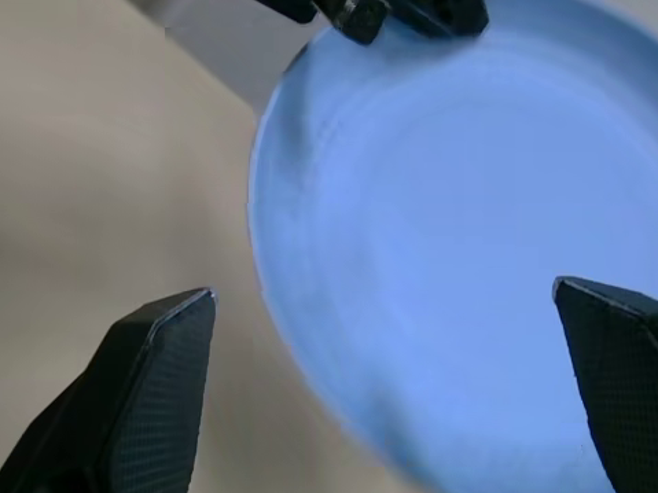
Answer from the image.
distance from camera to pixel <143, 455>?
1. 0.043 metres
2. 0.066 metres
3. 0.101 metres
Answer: 2. 0.066 metres
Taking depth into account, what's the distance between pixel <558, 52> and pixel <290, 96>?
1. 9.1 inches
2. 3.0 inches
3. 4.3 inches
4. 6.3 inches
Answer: 3. 4.3 inches
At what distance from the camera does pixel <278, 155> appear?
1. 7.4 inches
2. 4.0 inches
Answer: 1. 7.4 inches
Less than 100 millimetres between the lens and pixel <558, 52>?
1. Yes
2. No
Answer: 2. No
